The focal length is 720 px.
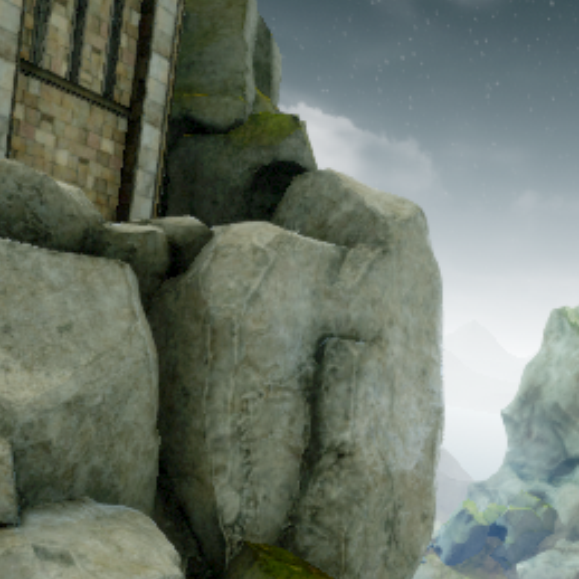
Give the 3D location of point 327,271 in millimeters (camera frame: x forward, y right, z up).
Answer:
(16379, 859, 302)

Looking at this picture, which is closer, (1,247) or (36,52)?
(1,247)

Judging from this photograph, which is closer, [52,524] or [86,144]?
[52,524]

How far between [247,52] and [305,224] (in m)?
6.37

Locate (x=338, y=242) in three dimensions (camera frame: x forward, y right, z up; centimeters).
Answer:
(1815, 122, 105)

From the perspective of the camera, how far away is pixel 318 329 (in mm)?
15959

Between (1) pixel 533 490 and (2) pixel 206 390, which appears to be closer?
(2) pixel 206 390

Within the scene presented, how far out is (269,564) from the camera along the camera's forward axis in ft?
43.4

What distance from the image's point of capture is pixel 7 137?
49.3ft

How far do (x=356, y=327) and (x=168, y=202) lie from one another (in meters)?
7.38

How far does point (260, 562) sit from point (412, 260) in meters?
8.62

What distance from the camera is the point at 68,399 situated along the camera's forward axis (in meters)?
11.4

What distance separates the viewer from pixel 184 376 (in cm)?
1419

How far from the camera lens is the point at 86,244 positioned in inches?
555

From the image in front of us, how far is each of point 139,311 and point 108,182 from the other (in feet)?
19.4

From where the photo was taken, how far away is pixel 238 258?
14.5 metres

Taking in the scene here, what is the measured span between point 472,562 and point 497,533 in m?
3.55

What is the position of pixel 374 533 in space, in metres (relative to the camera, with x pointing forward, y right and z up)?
(15.84, 1.96, -5.66)

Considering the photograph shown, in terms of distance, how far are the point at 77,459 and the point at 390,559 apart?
8500 millimetres

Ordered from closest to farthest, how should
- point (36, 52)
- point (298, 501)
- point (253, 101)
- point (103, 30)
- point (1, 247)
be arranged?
point (1, 247) < point (298, 501) < point (36, 52) < point (103, 30) < point (253, 101)

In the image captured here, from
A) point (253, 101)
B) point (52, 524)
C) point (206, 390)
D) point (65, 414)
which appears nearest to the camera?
point (52, 524)

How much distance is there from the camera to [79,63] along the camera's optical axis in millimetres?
17026

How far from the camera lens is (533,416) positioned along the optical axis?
201ft
